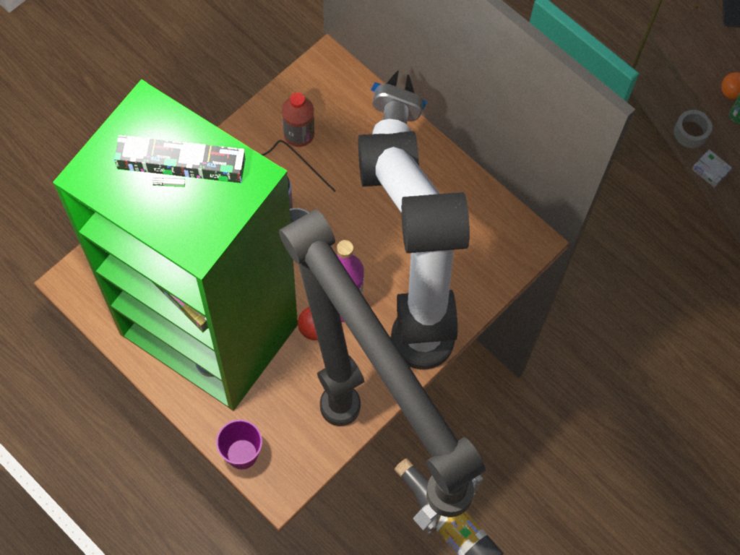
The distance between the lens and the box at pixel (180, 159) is 2.06 meters.
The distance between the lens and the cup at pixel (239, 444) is 2.65 meters.
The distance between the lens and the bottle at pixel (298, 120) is 2.80 meters.
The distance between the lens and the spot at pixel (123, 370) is 2.70 meters.
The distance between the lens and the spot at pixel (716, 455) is 3.61 meters.
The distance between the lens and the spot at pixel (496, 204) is 2.86 meters.
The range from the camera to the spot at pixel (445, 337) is 2.59 meters.
